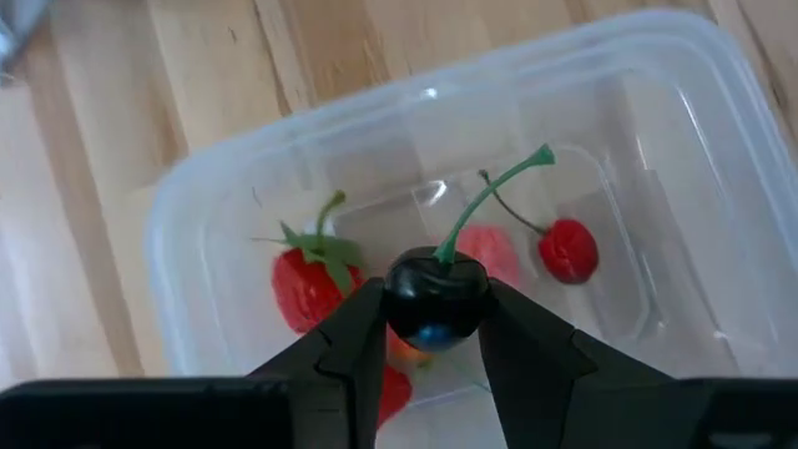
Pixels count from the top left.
**Question:** Along the gripper's pointing direction, would the small strawberry at (x=317, y=275) lie beyond a 60 millimetres advance? (yes/no)
**Answer:** No

**Question:** How far left/right must the TCP travel to sit in line with the small strawberry at (x=317, y=275)? A rough figure will do. Spell it out.
**Answer:** Thirty-nine millimetres to the left

